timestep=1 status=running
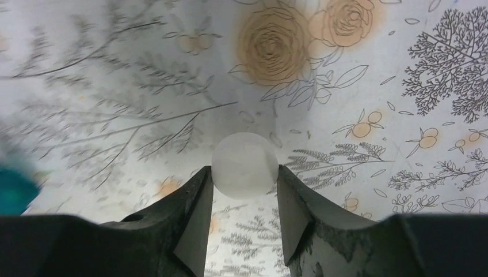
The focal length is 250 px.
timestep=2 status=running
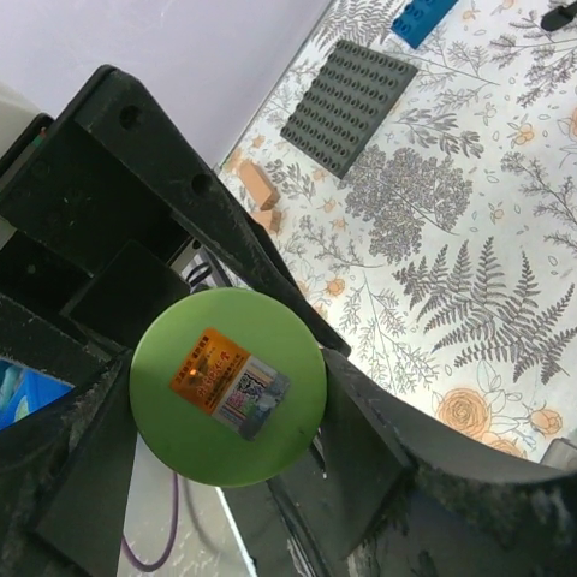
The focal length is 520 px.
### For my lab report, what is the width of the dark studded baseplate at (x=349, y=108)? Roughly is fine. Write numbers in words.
twelve centimetres

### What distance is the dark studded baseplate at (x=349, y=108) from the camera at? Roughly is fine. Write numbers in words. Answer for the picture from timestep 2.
fifty-five centimetres

